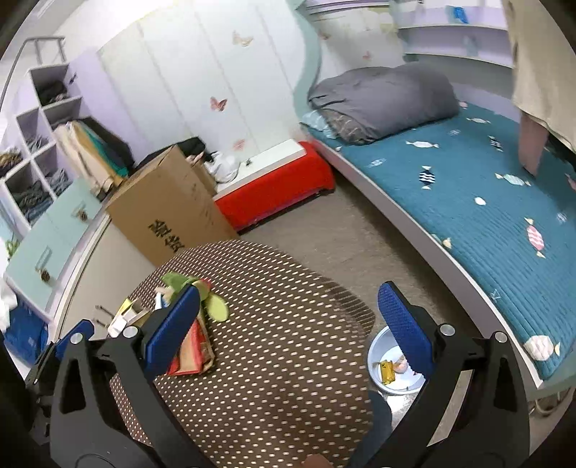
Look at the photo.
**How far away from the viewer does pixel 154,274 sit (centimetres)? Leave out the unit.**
46.2

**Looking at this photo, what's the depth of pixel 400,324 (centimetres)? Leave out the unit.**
8.4

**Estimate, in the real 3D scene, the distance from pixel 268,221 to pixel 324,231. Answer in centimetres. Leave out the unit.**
47.3

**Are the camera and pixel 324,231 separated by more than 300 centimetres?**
no

